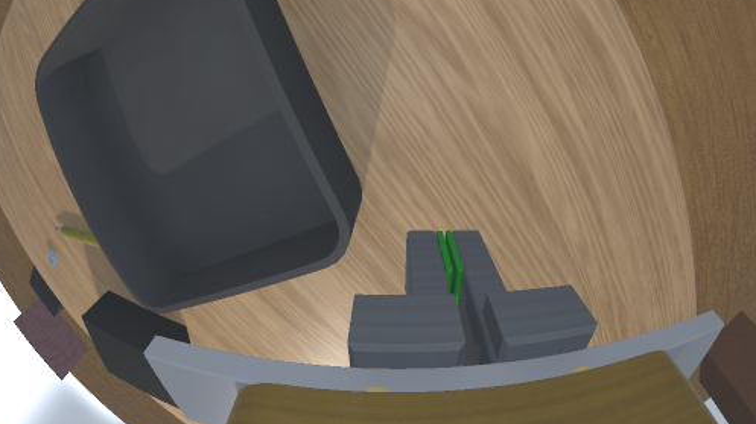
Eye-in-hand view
In the approach direction, what's the distance between the fingertips and the box at pixel x=128, y=341? Reply in plain English.
In the gripper's forward direction, the gap from the tips to the box at pixel x=128, y=341 measures 2 in.

What's the lateral misalignment of the box at pixel x=128, y=341 relative to the jaws? Reply in plain English.
The left/right displacement of the box at pixel x=128, y=341 relative to the tool tip is 9 in to the left.

What vertical jog, in the tool frame, puts the fingertips in line with the box at pixel x=128, y=341? Reply in plain English.
Seen from the wrist camera, the box at pixel x=128, y=341 sits off the gripper axis vertically, at 5 in down.

Does the pen at pixel x=78, y=234 lie on the left-hand or right-hand side of the gripper? Reply in plain English.
To center on the pen at pixel x=78, y=234, the arm must translate left.

fingertips to the tray at pixel x=195, y=123 under 10 in?
yes

